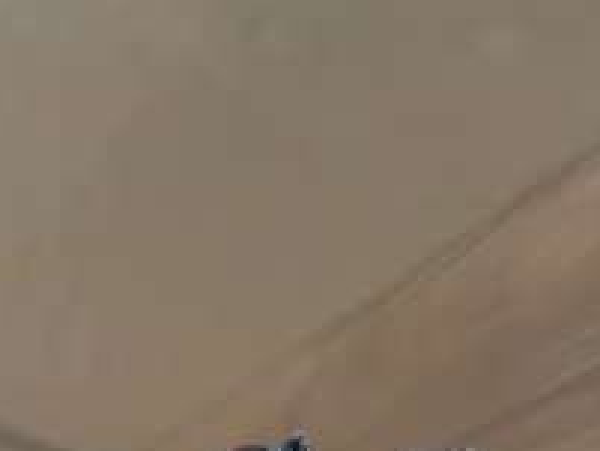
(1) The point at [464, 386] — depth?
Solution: I'd estimate 25.6 inches.
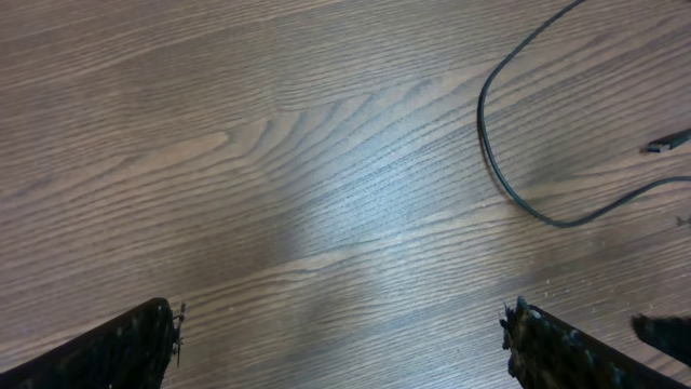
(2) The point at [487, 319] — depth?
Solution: I'd estimate 11.8 inches.
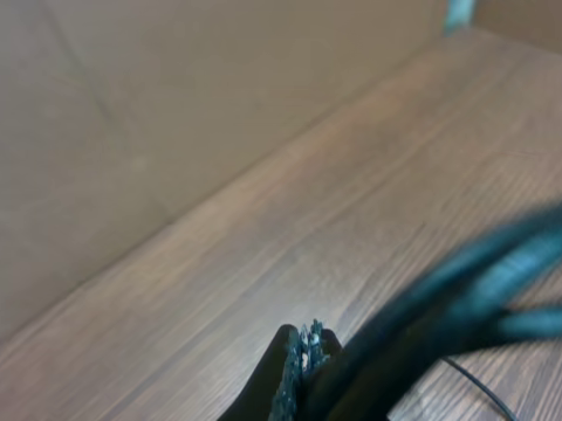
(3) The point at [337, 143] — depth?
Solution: I'd estimate 23.8 inches.
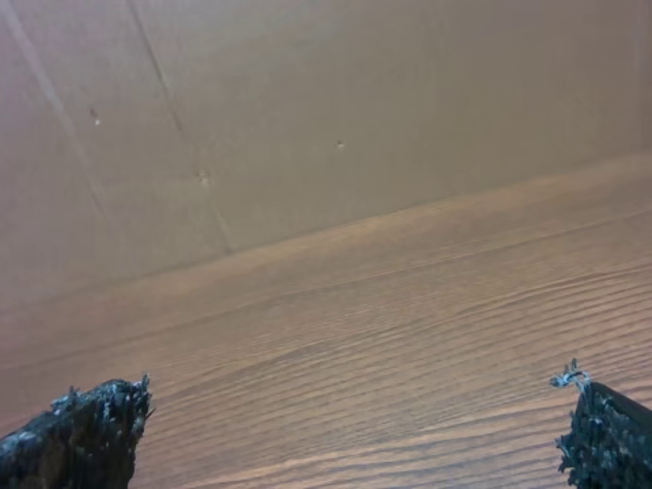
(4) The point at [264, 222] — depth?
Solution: I'd estimate 25.1 inches.
